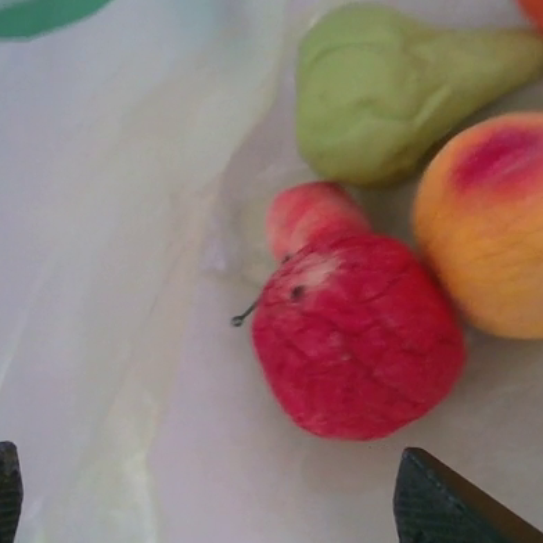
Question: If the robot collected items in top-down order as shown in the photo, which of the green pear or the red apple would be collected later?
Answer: the red apple

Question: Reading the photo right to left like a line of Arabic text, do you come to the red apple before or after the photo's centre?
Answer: before

